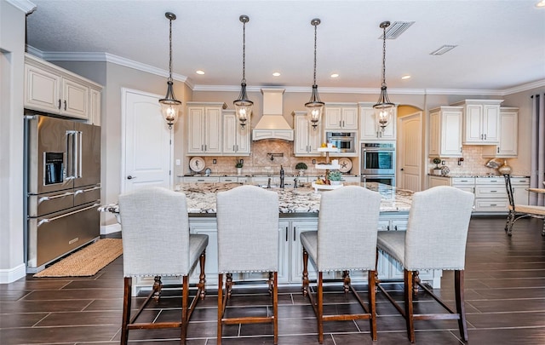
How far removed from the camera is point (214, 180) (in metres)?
5.56

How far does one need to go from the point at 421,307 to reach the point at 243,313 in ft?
4.91

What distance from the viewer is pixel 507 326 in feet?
6.70

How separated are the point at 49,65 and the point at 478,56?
5.81 m

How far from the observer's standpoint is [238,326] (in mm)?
2043

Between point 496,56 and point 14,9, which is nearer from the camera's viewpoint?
point 14,9

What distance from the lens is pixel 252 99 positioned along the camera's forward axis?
6.07 metres

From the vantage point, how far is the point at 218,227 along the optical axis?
183 cm

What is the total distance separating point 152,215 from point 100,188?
3.07m

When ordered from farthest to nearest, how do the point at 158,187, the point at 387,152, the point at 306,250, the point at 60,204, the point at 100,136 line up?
the point at 387,152, the point at 100,136, the point at 60,204, the point at 306,250, the point at 158,187

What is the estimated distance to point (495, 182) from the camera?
5715 mm

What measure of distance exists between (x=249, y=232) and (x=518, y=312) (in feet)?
7.58

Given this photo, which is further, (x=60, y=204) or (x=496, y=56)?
(x=496, y=56)

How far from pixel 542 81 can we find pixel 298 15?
5.58 m

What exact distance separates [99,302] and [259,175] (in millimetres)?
3728

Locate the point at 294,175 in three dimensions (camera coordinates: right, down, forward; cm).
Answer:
(48, 6, 606)

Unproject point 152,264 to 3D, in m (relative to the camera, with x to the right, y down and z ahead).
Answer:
(-0.79, 0.60, 1.80)

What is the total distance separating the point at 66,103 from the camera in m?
3.49

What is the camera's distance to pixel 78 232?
139 inches

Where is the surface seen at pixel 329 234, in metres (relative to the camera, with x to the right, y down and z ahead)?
(0.39, 0.42, 1.88)

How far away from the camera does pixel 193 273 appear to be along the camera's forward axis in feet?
8.20

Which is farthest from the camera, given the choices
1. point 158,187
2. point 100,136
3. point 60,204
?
point 100,136

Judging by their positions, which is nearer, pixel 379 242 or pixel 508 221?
pixel 379 242
